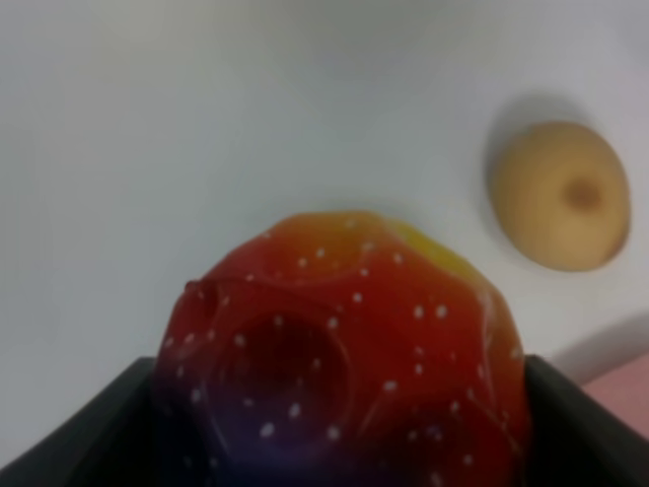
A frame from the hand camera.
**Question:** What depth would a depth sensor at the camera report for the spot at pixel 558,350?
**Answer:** Approximately 33.7 centimeters

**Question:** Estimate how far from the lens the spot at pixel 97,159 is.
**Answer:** Approximately 35.1 centimeters

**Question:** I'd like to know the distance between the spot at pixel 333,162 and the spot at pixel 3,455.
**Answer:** Approximately 24.3 centimeters

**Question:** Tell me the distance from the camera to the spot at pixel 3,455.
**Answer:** Approximately 34.3 centimeters

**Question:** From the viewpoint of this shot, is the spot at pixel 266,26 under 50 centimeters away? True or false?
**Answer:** True

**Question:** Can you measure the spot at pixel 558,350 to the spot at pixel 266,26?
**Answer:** Approximately 24.1 centimeters

